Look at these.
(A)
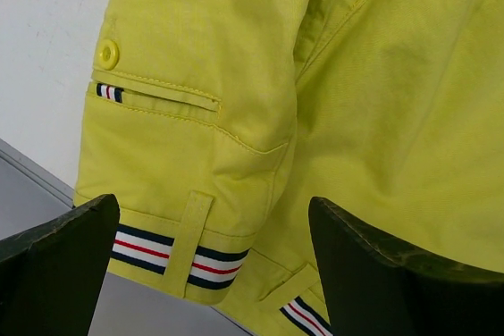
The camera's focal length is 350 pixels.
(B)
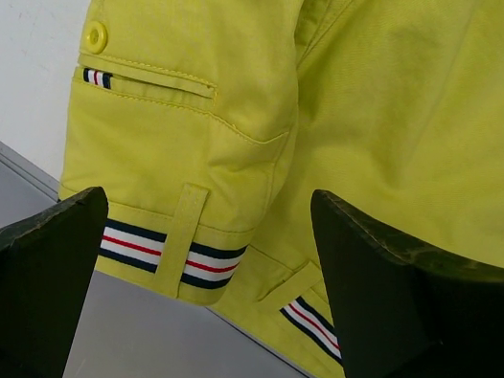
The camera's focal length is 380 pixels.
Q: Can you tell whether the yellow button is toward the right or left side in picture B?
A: left
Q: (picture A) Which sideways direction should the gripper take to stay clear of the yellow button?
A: right
